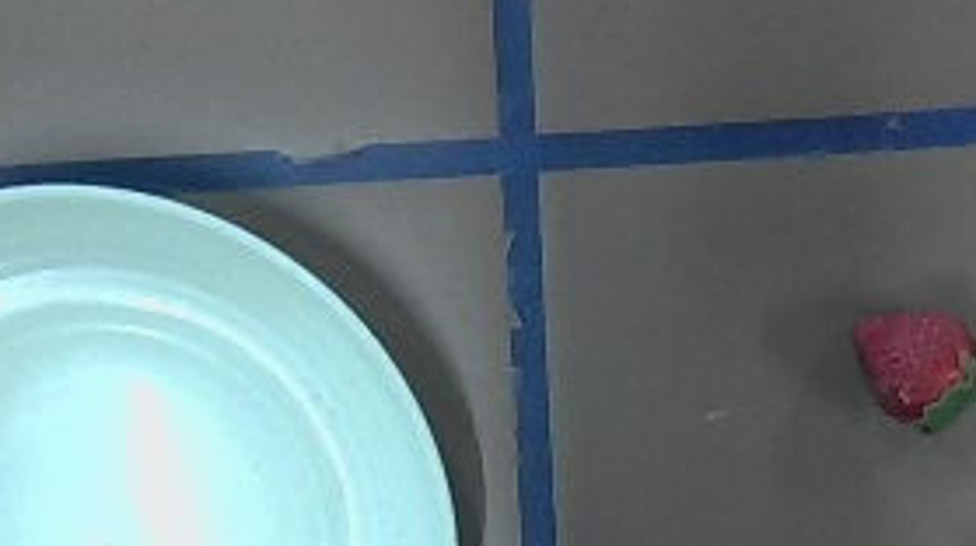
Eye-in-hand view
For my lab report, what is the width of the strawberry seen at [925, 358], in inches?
Around 1.2 in across.
